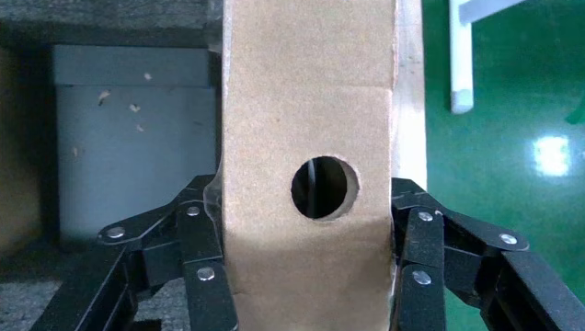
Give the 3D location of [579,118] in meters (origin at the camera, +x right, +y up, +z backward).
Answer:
(0.472, 0.078, -0.674)

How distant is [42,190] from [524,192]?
1.321 meters

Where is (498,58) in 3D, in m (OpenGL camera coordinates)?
(0.606, 0.317, -1.194)

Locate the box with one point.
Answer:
[306, 65]

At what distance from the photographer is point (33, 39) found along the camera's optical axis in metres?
0.358

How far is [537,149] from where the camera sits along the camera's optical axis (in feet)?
4.172

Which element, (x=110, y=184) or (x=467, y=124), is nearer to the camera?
(x=110, y=184)

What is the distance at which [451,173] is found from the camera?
48.29 inches

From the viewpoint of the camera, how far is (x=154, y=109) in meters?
0.434

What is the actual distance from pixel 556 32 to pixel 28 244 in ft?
4.704

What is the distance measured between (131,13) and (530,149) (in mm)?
1281

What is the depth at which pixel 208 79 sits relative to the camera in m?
0.431

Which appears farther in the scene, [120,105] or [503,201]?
[503,201]

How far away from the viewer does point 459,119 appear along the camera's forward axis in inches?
47.44

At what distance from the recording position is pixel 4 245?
0.376 metres

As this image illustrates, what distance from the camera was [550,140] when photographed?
4.191 ft

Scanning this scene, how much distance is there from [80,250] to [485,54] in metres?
1.173
